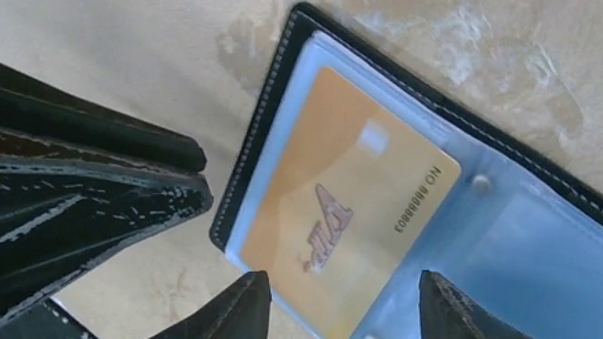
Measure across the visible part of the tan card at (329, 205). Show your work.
True size ≈ 5.3 cm
Edges: (276, 168), (404, 256)
Apparent size = √((404 - 276)² + (256 - 168)²) = 155 px
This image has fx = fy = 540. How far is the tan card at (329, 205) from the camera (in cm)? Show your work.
Depth = focal length · true size / apparent size = 540 · 5.3 / 155 = 18.5 cm
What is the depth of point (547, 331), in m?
0.15
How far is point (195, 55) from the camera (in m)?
0.20
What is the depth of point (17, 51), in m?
0.26
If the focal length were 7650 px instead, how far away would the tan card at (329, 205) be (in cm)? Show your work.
Depth = focal length · true size / apparent size = 7650 · 5.3 / 155 = 261.6 cm
